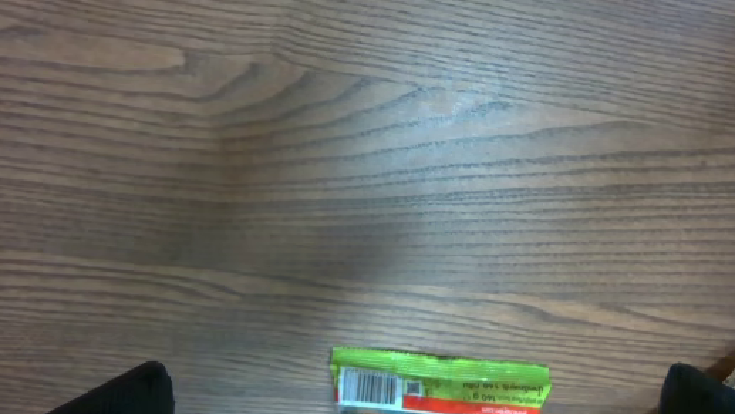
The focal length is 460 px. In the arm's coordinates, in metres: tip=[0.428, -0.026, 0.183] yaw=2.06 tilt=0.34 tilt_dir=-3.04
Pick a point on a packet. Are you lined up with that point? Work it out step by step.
Packet: at (437, 411)
Going straight down, the gripper lands at: (365, 237)
Gap right in the picture: about 0.041 m
Gap up in the picture: about -0.101 m
Picture right, in the arm's axes = (cos(yaw), sin(yaw)) = (cos(2.06), sin(2.06)) = (-0.470, 0.883)
Picture up, in the arm's axes = (-sin(yaw), cos(yaw)) = (-0.883, -0.470)
Move = gap right * picture right + gap up * picture up = 0.041 * (-0.470, 0.883) + (-0.101) * (-0.883, -0.470) = (0.070, 0.084) m
Goal = tip + move = (0.428, -0.026) + (0.070, 0.084) = (0.498, 0.058) m
Distance to move = sqrt(0.070^2 + 0.084^2) = 0.109 m
Lined up (within 0.02 m)? 0.109 >= 0.02, so no
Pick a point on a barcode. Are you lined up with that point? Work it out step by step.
Barcode: at (370, 387)
Going straight down, the gripper lands at: (365, 237)
Gap right in the picture: about 0.002 m
Gap up in the picture: about -0.088 m
Picture right, in the arm's axes = (cos(yaw), sin(yaw)) = (cos(2.06), sin(2.06)) = (-0.470, 0.883)
Picture up, in the arm's axes = (-sin(yaw), cos(yaw)) = (-0.883, -0.470)
Move = gap right * picture right + gap up * picture up = 0.002 * (-0.470, 0.883) + (-0.088) * (-0.883, -0.470) = (0.077, 0.043) m
Goal = tip + move = (0.428, -0.026) + (0.077, 0.043) = (0.505, 0.017) m
Distance to move = sqrt(0.077^2 + 0.043^2) = 0.088 m
Lined up (within 0.02 m)? 0.088 >= 0.02, so no
